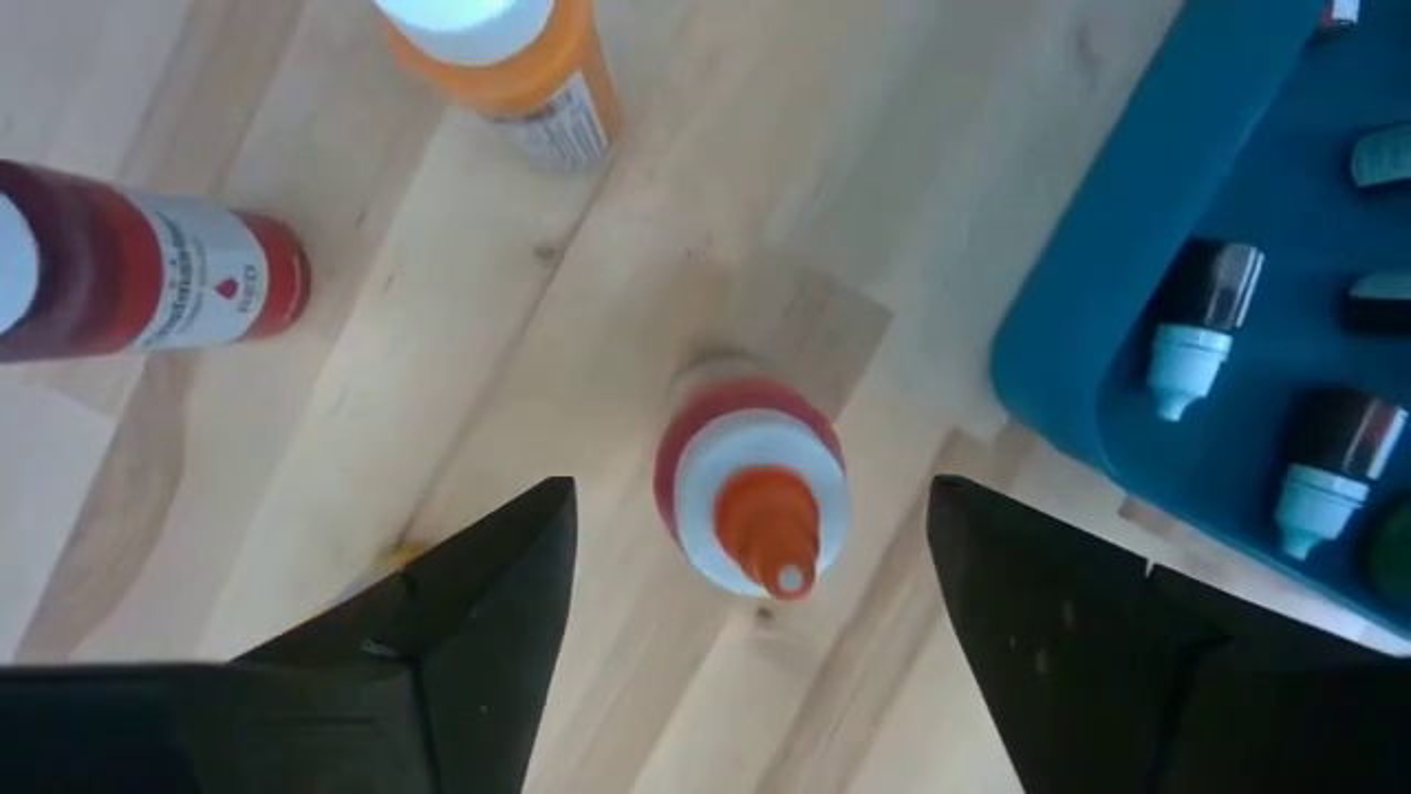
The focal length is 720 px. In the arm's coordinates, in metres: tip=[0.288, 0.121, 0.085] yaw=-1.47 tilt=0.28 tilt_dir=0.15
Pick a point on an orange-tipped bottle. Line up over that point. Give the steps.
Orange-tipped bottle: pixel (752, 490)
Spot straight below the gripper: (768, 517)
Offset right in the image: about -0.002 m
Offset up in the image: about 0.005 m
Image right, in the arm's axes = (cos(yaw), sin(yaw)) = (cos(-1.47), sin(-1.47)) = (0.101, -0.995)
Image up, in the arm's axes = (-sin(yaw), cos(yaw)) = (0.995, 0.101)
Move = offset right * image right + offset up * image up = -0.002 * (0.101, -0.995) + 0.005 * (0.995, 0.101) = (0.005, 0.002) m
Goal = tip + move = (0.288, 0.121) + (0.005, 0.002) = (0.293, 0.123) m
Distance to move = sqrt(0.005^2 + 0.002^2) = 0.005 m
Lined up to begin with (within 0.02 m)? 0.005 < 0.02, so yes
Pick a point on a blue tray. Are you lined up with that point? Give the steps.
Blue tray: pixel (1079, 378)
Spot straight below the gripper: (768, 517)
Offset right in the image: about 0.070 m
Offset up in the image: about 0.019 m
Image right, in the arm's axes = (cos(yaw), sin(yaw)) = (cos(-1.47), sin(-1.47)) = (0.101, -0.995)
Image up, in the arm's axes = (-sin(yaw), cos(yaw)) = (0.995, 0.101)
Move = offset right * image right + offset up * image up = 0.070 * (0.101, -0.995) + 0.019 * (0.995, 0.101) = (0.026, -0.068) m
Goal = tip + move = (0.288, 0.121) + (0.026, -0.068) = (0.314, 0.053) m
Distance to move = sqrt(0.026^2 + (-0.068)^2) = 0.073 m
Lined up (within 0.02 m)? 0.073 >= 0.02, so no
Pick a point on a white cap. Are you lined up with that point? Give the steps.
White cap: pixel (497, 54)
Spot straight below the gripper: (768, 517)
Offset right in the image: about -0.042 m
Offset up in the image: about 0.071 m
Image right, in the arm's axes = (cos(yaw), sin(yaw)) = (cos(-1.47), sin(-1.47)) = (0.101, -0.995)
Image up, in the arm's axes = (-sin(yaw), cos(yaw)) = (0.995, 0.101)
Move = offset right * image right + offset up * image up = -0.042 * (0.101, -0.995) + 0.071 * (0.995, 0.101) = (0.066, 0.049) m
Goal = tip + move = (0.288, 0.121) + (0.066, 0.049) = (0.354, 0.170) m
Distance to move = sqrt(0.066^2 + 0.049^2) = 0.082 m
Lined up (within 0.02 m)? 0.082 >= 0.02, so no
